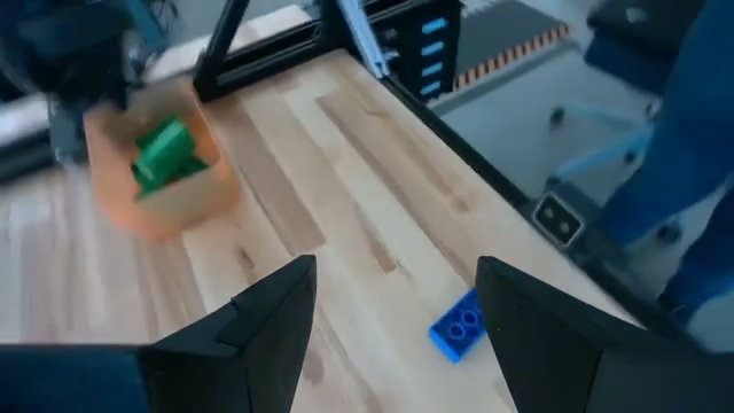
Q: does the gripper need to shift right to line up with the small blue studded plastic brick
Answer yes or no.
A: Yes.
Q: Going 10 cm along the direction the fingers point: short of the small blue studded plastic brick still? Answer yes or no.
A: Yes.
